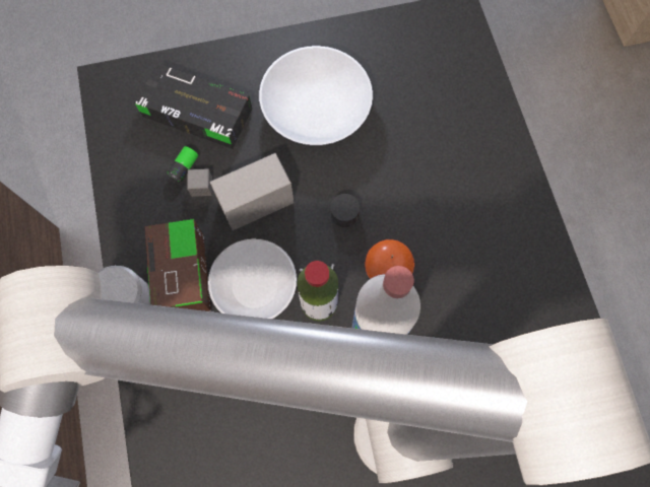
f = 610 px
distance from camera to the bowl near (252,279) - 92.2 cm
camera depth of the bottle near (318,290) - 77.1 cm
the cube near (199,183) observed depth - 94.1 cm
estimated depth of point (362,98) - 99.0 cm
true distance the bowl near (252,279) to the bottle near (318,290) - 18.2 cm
